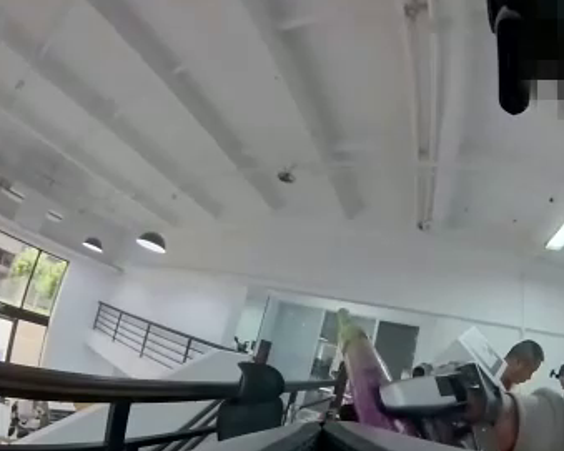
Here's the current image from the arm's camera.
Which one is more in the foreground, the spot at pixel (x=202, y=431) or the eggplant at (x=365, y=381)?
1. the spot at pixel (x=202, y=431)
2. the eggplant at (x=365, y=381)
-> 2
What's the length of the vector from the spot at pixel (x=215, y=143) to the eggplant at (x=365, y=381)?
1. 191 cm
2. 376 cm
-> 2
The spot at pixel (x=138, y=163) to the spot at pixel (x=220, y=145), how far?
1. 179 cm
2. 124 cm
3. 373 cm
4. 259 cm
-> 1
